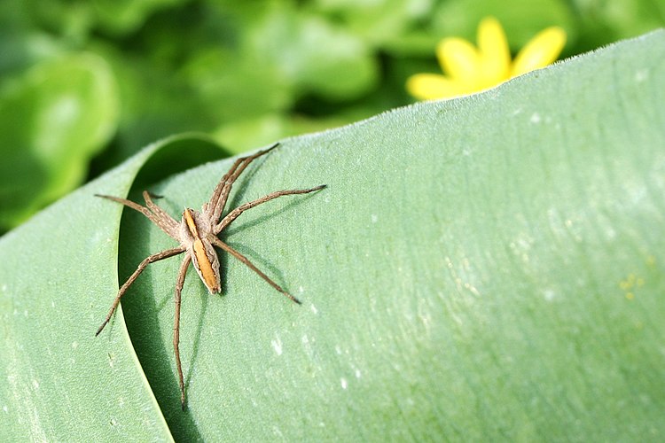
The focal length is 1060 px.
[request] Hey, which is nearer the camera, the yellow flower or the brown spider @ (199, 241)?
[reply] brown spider
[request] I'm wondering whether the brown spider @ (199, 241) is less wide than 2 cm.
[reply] no
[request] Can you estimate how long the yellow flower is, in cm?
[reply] 3.7
